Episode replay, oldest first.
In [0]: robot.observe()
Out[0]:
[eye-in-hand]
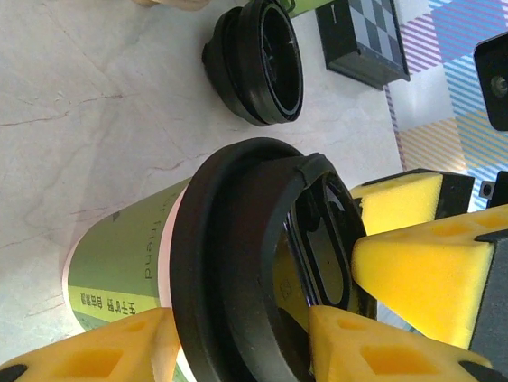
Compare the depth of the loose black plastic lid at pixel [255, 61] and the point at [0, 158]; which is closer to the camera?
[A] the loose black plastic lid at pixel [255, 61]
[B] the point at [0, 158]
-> B
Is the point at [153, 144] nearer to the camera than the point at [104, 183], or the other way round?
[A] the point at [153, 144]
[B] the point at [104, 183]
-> B
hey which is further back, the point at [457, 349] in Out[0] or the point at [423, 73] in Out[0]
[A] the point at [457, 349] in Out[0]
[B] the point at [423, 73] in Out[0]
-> B
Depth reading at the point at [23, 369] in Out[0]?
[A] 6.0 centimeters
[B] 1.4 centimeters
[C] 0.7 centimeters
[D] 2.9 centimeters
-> A
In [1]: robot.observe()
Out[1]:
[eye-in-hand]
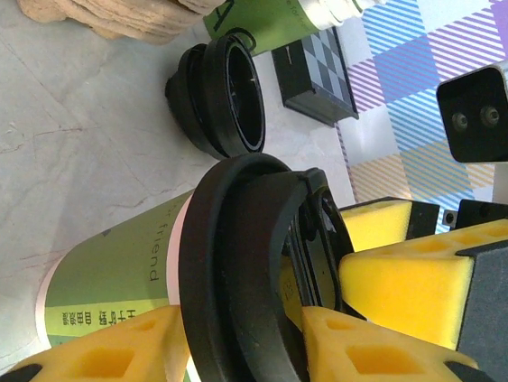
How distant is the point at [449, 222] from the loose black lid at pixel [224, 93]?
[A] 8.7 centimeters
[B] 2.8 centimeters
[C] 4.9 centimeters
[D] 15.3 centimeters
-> D
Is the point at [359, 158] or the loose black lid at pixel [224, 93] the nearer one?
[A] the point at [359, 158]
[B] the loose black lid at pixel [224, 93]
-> B
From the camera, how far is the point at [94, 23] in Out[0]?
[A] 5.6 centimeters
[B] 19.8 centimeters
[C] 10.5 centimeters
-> B
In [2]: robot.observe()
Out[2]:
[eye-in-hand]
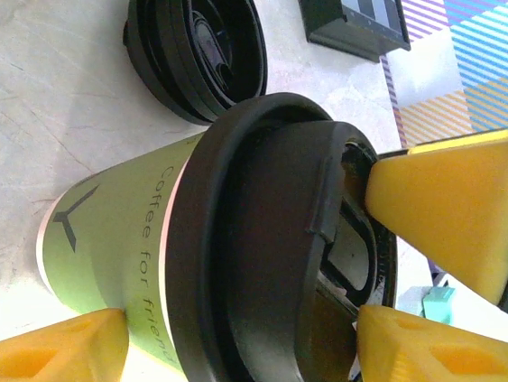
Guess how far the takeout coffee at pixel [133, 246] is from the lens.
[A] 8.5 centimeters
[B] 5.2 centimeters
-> A
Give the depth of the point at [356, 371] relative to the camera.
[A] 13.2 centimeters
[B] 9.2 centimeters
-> B
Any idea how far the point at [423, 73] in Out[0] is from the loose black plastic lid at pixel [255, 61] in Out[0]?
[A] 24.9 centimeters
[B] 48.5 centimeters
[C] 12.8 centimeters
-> B
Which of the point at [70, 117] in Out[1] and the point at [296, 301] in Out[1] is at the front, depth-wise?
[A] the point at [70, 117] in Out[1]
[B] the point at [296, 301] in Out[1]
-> B
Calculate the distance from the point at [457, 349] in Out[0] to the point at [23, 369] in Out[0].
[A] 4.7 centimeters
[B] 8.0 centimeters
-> B
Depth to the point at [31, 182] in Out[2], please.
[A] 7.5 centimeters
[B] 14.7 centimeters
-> B
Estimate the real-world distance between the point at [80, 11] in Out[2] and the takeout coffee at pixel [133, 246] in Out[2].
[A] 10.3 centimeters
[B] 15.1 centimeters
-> B
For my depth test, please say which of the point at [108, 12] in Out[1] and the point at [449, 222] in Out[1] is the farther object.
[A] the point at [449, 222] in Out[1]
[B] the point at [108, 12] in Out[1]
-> A
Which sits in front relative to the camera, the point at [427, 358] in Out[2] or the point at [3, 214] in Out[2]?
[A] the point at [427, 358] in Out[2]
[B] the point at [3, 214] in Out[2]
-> A
